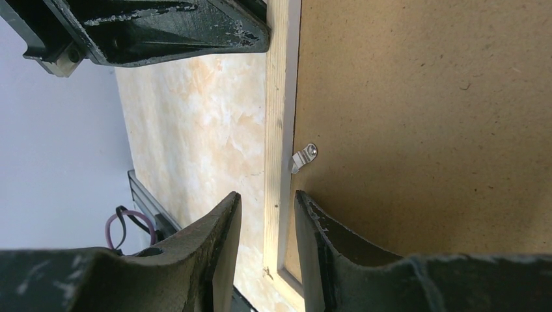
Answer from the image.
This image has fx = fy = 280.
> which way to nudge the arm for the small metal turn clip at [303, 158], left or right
Right
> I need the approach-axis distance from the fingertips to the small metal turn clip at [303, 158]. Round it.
1 centimeter
